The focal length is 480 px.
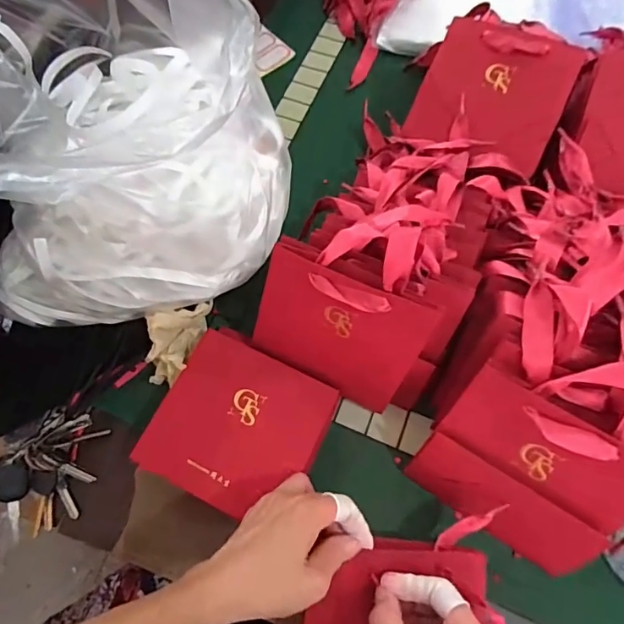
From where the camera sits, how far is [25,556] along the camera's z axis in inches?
31.88

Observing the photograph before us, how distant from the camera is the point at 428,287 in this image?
1.337ft

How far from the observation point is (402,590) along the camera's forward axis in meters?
0.364

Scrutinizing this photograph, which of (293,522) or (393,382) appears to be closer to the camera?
(293,522)

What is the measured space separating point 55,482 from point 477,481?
371 millimetres

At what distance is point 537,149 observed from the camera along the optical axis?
0.528 m

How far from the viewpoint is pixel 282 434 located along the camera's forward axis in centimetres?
43.3

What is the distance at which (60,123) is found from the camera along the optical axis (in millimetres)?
329

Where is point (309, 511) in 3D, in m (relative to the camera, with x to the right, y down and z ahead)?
(-0.004, 0.141, 0.344)

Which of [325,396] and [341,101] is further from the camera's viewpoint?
[341,101]

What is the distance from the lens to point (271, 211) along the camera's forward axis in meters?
0.418

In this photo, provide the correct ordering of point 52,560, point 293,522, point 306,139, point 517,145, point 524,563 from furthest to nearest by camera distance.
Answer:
1. point 52,560
2. point 306,139
3. point 517,145
4. point 524,563
5. point 293,522

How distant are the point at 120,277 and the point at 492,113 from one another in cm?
41.8

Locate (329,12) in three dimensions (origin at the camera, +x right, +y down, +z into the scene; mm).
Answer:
(18, -419, 684)

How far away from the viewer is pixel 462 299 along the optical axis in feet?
1.326

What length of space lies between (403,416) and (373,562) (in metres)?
0.135

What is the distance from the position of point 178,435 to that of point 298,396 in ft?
0.374

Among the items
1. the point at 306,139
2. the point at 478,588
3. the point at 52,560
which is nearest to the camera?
the point at 478,588

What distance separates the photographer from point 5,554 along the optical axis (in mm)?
808

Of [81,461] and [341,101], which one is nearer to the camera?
[81,461]

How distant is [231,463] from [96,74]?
350 millimetres

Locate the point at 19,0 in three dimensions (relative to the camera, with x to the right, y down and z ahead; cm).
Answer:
(-22.6, -23.9, 34.2)

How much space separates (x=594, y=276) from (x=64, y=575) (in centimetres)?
91.3
